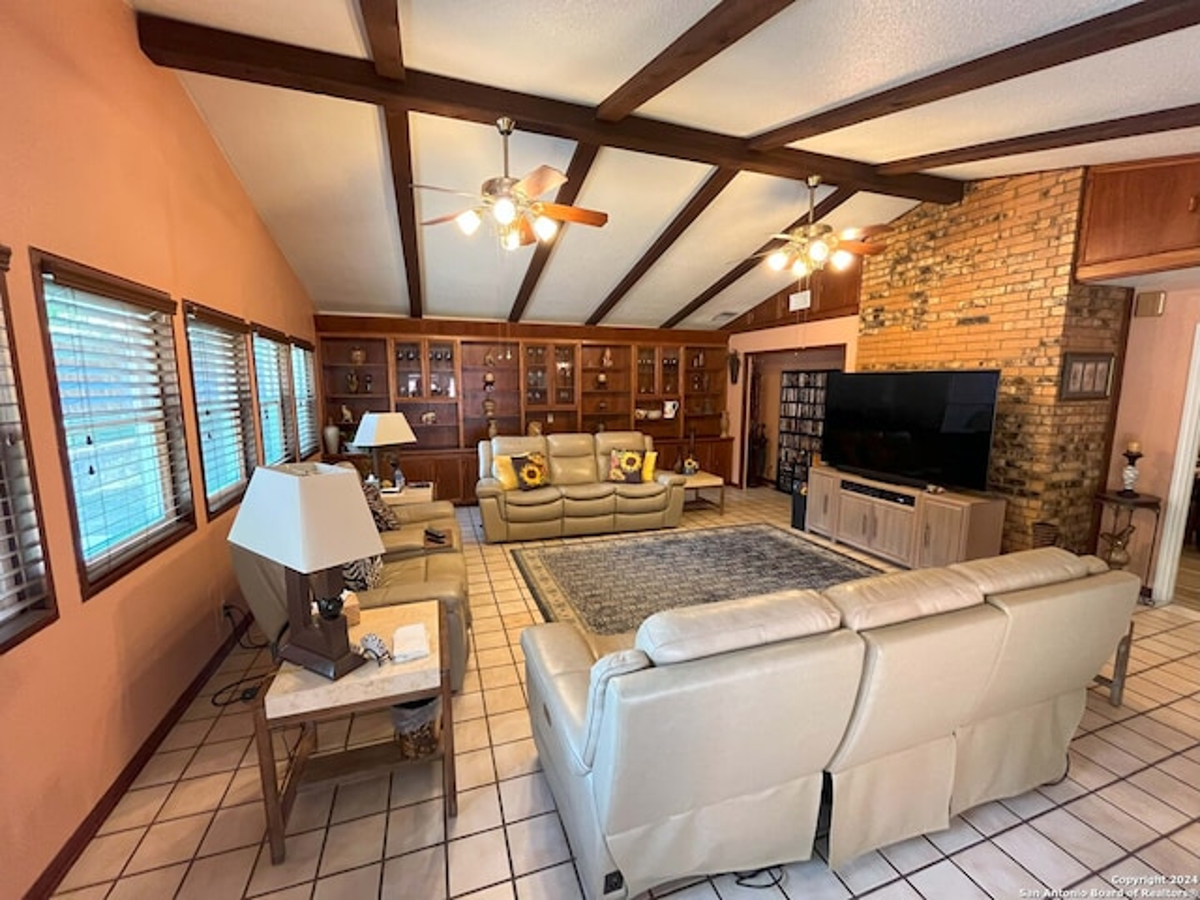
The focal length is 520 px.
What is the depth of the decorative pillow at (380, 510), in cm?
357.1
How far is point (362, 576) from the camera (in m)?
2.676
